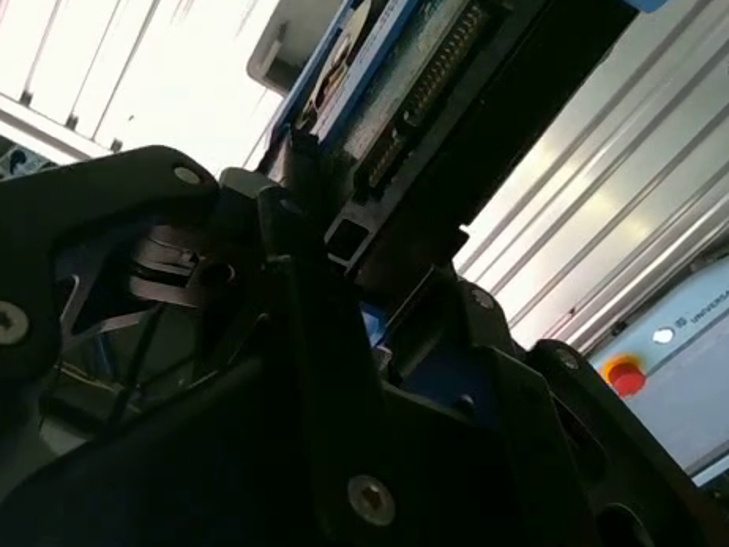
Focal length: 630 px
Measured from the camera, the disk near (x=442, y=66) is 11.1 cm away.
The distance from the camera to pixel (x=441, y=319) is 12.5 cm.
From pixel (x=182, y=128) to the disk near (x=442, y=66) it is 42.8 cm.
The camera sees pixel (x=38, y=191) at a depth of 8.5 cm.
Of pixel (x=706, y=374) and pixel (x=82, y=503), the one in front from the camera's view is pixel (x=82, y=503).
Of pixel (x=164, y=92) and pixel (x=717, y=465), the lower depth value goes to pixel (x=164, y=92).
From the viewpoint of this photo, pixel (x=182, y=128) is 49.8 cm away.
